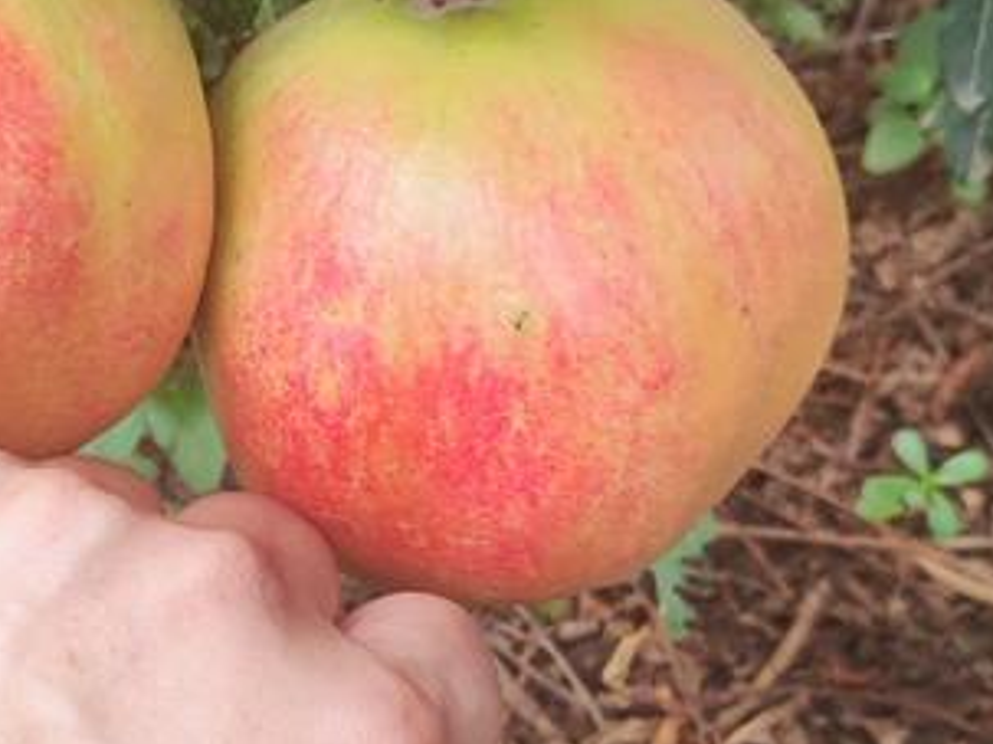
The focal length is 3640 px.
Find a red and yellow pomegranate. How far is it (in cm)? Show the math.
Pixel: (519, 267)
Opposite edges: (299, 509), (742, 21)
Span in the image = √((742 − 299)² + (509 − 21)²) = 659 px
Physical span ≈ 9.0 cm
Distance from the camera = focal length × physical span / span in the image = 3640 × 9.0 / 659 = 49.7 cm
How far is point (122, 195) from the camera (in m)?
0.48
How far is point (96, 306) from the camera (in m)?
0.49
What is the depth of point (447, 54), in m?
0.49
